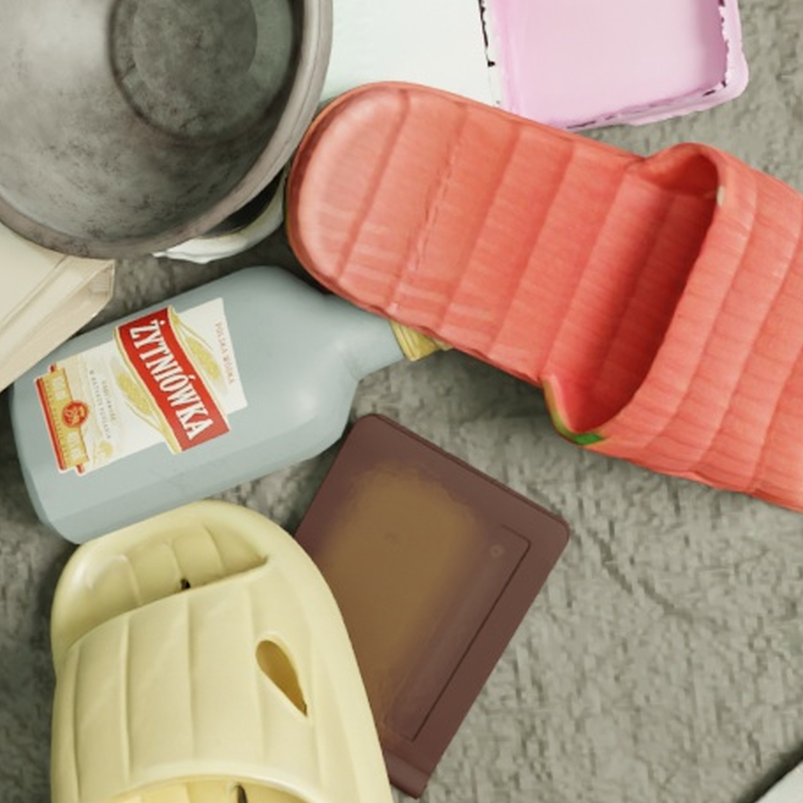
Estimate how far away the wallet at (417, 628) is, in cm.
58.7
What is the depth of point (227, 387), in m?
0.557
